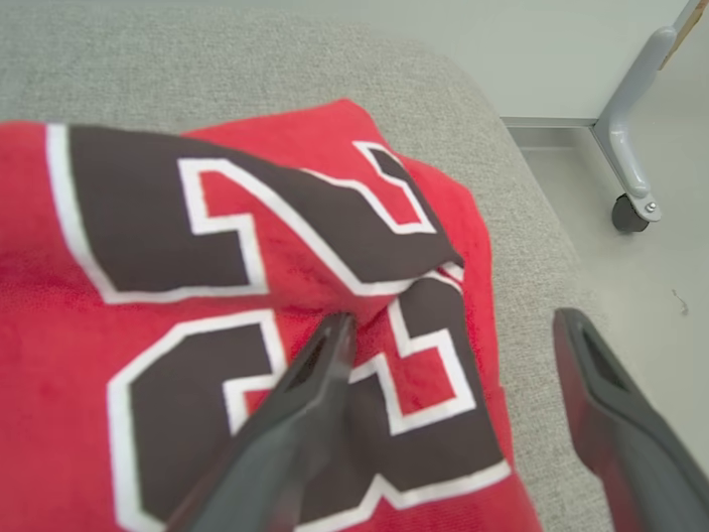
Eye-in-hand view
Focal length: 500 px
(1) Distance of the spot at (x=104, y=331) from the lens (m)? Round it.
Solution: About 0.11 meters from the camera.
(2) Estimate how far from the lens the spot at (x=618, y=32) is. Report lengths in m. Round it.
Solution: Depth: 0.66 meters.
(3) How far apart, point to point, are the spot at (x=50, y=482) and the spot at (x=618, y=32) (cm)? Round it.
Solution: I'd say 80 centimeters.
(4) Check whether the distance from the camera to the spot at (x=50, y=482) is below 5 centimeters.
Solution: no
